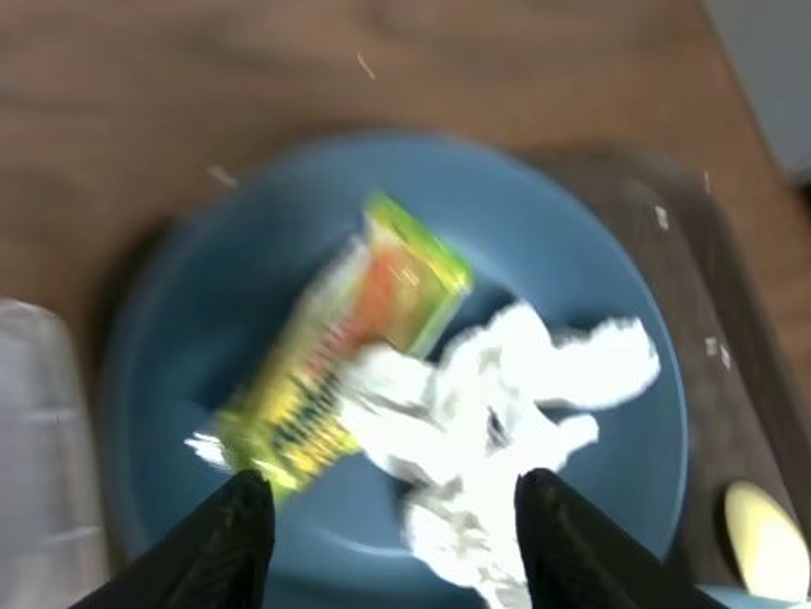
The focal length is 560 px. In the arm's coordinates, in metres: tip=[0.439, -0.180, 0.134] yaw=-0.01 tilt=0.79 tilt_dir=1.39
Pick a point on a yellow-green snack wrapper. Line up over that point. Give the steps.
Yellow-green snack wrapper: at (387, 293)
Going straight down, the gripper lands at: (327, 490)
Gap right in the picture ~ 0.020 m
Gap up in the picture ~ 0.078 m
Picture right, in the arm's axes = (cos(yaw), sin(yaw)) = (cos(-0.01), sin(-0.01)) = (1.000, -0.010)
Picture up, in the arm's axes = (-sin(yaw), cos(yaw)) = (0.010, 1.000)
Move = gap right * picture right + gap up * picture up = 0.020 * (1.000, -0.010) + 0.078 * (0.010, 1.000) = (0.021, 0.078) m
Goal = tip + move = (0.439, -0.180) + (0.021, 0.078) = (0.460, -0.102) m
Length of the move = sqrt(0.021**2 + 0.078**2) = 0.081 m
Lined up already (within 0.02 m)? 0.081 >= 0.02, so no
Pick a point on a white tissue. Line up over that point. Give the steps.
White tissue: at (447, 422)
Going straight down, the gripper lands at: (327, 490)
Gap right in the picture ~ 0.043 m
Gap up in the picture ~ 0.025 m
Picture right, in the arm's axes = (cos(yaw), sin(yaw)) = (cos(-0.01), sin(-0.01)) = (1.000, -0.010)
Picture up, in the arm's axes = (-sin(yaw), cos(yaw)) = (0.010, 1.000)
Move = gap right * picture right + gap up * picture up = 0.043 * (1.000, -0.010) + 0.025 * (0.010, 1.000) = (0.043, 0.025) m
Goal = tip + move = (0.439, -0.180) + (0.043, 0.025) = (0.482, -0.155) m
Length of the move = sqrt(0.043**2 + 0.025**2) = 0.050 m
Lined up already (within 0.02 m)? 0.050 >= 0.02, so no
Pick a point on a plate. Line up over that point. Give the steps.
Plate: at (244, 250)
Going straight down, the gripper lands at: (327, 490)
Gap right in the picture ~ -0.038 m
Gap up in the picture ~ 0.088 m
Picture right, in the arm's axes = (cos(yaw), sin(yaw)) = (cos(-0.01), sin(-0.01)) = (1.000, -0.010)
Picture up, in the arm's axes = (-sin(yaw), cos(yaw)) = (0.010, 1.000)
Move = gap right * picture right + gap up * picture up = -0.038 * (1.000, -0.010) + 0.088 * (0.010, 1.000) = (-0.037, 0.088) m
Goal = tip + move = (0.439, -0.180) + (-0.037, 0.088) = (0.402, -0.092) m
Length of the move = sqrt((-0.037)**2 + 0.088**2) = 0.095 m
Lined up already (within 0.02 m)? 0.095 >= 0.02, so no
